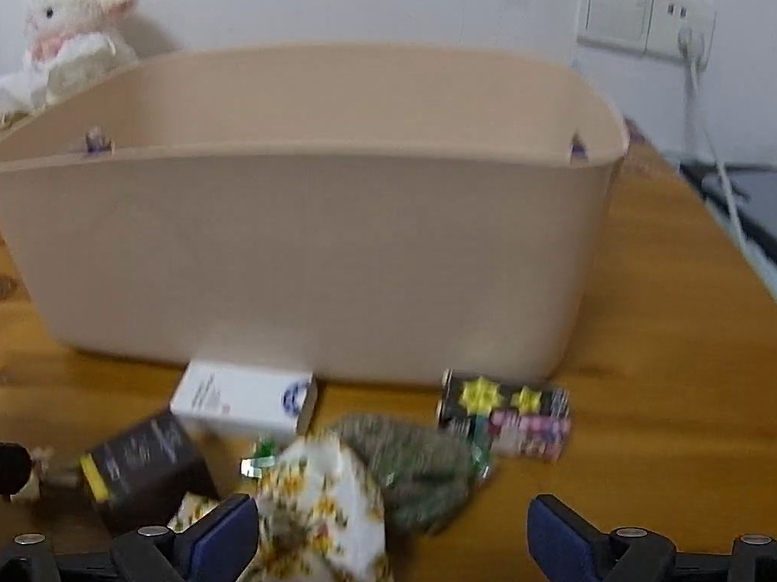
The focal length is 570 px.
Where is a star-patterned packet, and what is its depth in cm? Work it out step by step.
Position in the image: (507, 417)
Edges: (438, 408), (570, 424)
Span in pixels = √((570 − 438)² + (424 − 408)²) = 133 px
Physical span ≈ 5.2 cm
Distance = focal length × physical span ÷ span in pixels = 570 × 5.2 ÷ 133 = 22.3 cm
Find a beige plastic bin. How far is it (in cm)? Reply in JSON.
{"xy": [338, 212], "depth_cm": 18.5}
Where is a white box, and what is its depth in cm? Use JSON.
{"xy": [233, 401], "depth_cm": 23.4}
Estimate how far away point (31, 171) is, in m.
0.183
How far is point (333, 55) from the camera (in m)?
0.325
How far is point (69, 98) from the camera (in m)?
0.270
